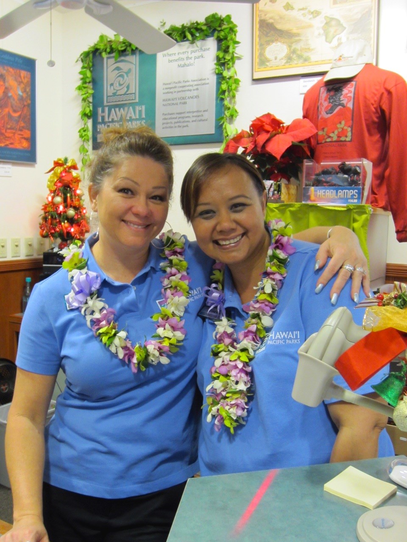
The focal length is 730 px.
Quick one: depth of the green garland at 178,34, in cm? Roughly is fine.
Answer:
The green garland at 178,34 sits about 370 cm away.
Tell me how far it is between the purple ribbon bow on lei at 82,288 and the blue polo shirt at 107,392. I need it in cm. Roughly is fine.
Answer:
About 29 cm, straight-line.
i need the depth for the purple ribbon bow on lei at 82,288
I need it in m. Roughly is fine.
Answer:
Close to 2.01 m.
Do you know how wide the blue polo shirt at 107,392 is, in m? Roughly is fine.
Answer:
Roughly 0.48 m.
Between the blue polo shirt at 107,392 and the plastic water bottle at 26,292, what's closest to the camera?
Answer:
The blue polo shirt, it seems.
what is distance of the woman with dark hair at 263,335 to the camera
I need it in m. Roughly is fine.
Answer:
About 1.90 m.
